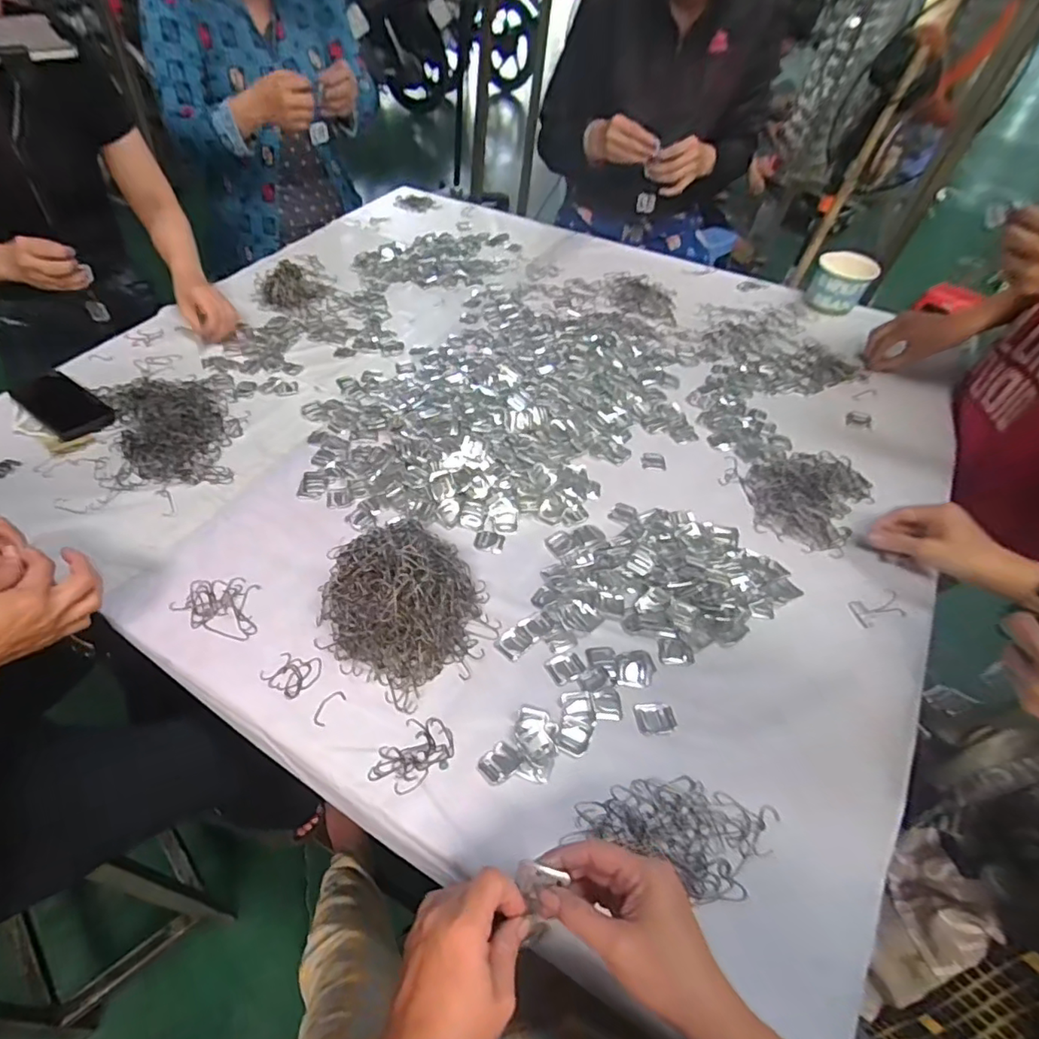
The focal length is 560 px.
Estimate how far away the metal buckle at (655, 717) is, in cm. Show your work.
Edges: (635, 720), (676, 720)
True size ≈ 4.0 cm
Size in the image = 676 - 635 = 41 px
Distance from the camera = focal length · true size / size in the image = 560 · 4.0 / 41 = 54.6 cm
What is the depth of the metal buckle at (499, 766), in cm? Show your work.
Edges: (484, 778), (516, 749)
True size ≈ 4.0 cm
Size in the image = √((516 - 484)² + (778 - 749)²) = 43 px
Distance from the camera = focal length · true size / size in the image = 560 · 4.0 / 43 = 52.1 cm
